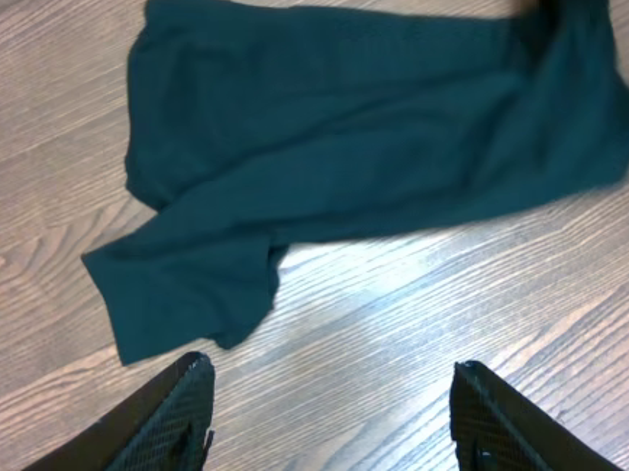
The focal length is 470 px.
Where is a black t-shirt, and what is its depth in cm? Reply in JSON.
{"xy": [364, 167], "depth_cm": 45.2}
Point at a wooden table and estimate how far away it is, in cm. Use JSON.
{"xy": [480, 310], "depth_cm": 43.0}
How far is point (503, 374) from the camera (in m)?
0.419
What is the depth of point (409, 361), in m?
0.422
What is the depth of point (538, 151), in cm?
44.4
